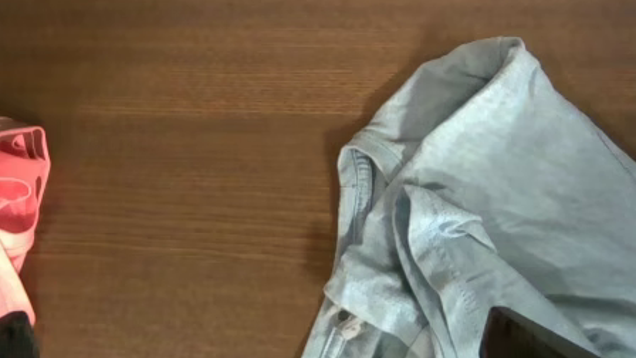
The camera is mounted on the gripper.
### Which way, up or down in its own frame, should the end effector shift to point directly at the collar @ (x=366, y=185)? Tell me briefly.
The gripper should go down.

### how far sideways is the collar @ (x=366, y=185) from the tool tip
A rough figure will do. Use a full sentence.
The lateral shift required before the jaws line up with the collar @ (x=366, y=185) is 7 cm right.

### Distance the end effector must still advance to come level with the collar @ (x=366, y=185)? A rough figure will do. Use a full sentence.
Only counting the approach direction, the collar @ (x=366, y=185) is forward of the fingertip plane by 19 cm.

